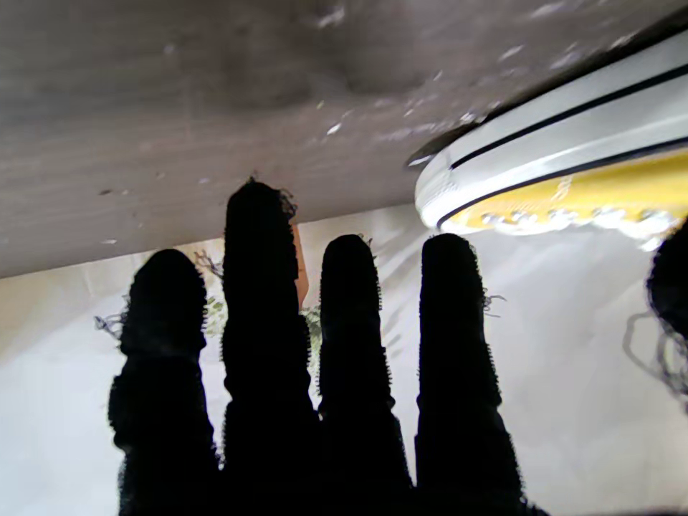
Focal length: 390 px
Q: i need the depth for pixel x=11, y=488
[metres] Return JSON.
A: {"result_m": 0.403}
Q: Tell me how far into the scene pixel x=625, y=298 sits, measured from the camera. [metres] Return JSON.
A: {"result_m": 0.648}
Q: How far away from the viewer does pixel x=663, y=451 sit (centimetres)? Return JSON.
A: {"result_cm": 61.7}
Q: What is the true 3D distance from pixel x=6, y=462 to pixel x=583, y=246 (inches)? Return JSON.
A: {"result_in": 32.8}
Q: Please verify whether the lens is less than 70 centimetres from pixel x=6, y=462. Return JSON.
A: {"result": true}
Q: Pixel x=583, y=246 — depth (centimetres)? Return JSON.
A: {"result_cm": 65.0}
